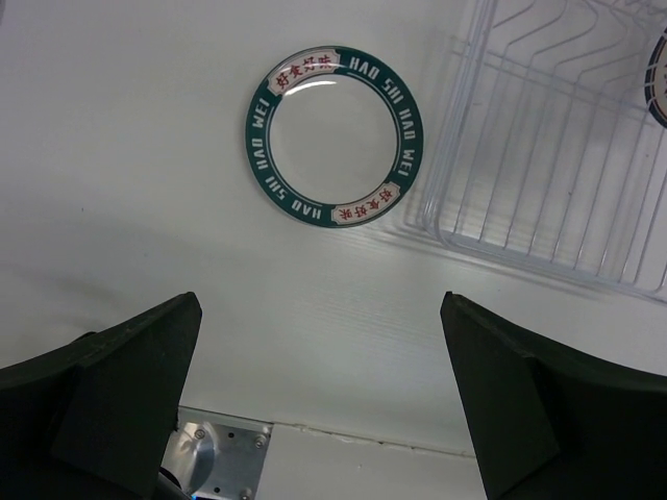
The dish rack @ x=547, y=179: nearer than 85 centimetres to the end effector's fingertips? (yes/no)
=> yes
